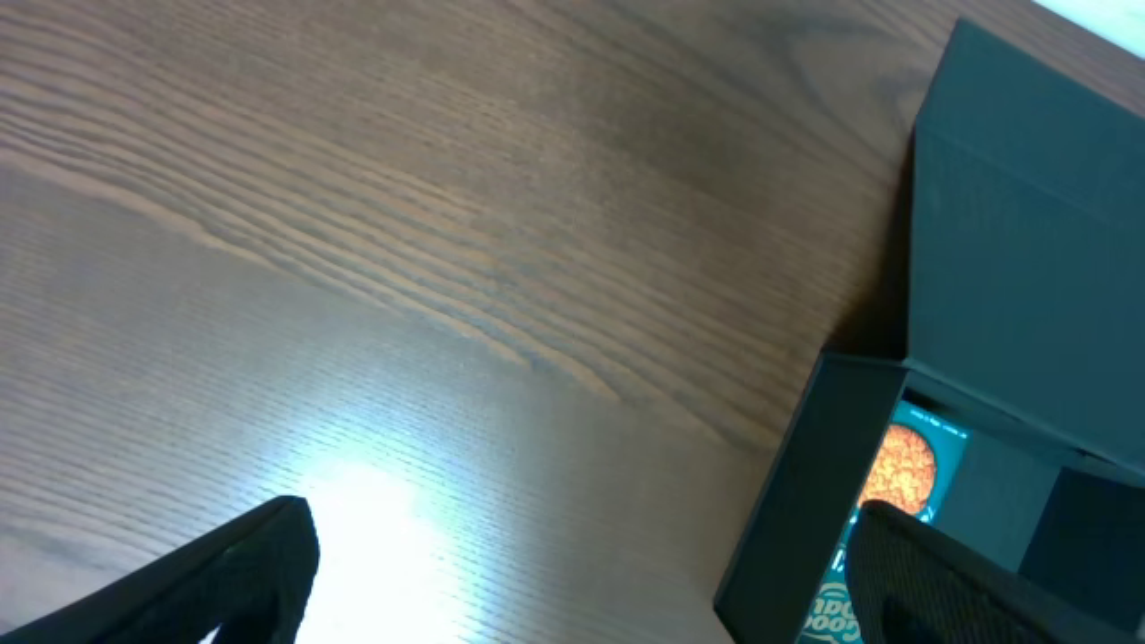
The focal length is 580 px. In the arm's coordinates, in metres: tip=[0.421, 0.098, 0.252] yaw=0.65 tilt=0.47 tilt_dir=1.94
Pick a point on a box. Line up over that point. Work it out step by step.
Box: pixel (999, 346)
Spot straight below the gripper: (513, 375)
Offset right in the image ≈ 0.266 m
Offset up in the image ≈ 0.023 m
Image right, in the arm's axes = (cos(yaw), sin(yaw)) = (cos(0.65), sin(0.65)) = (0.796, 0.605)
Image up, in the arm's axes = (-sin(yaw), cos(yaw)) = (-0.605, 0.796)
Move = offset right × image right + offset up × image up = 0.266 × (0.796, 0.605) + 0.023 × (-0.605, 0.796) = (0.198, 0.179) m
Target = tip + move = (0.421, 0.098) + (0.198, 0.179) = (0.619, 0.277) m
Distance to move = √(0.198² + 0.179²) = 0.267 m
Lined up before moving (within 0.02 m)? 0.267 ≥ 0.02, so no
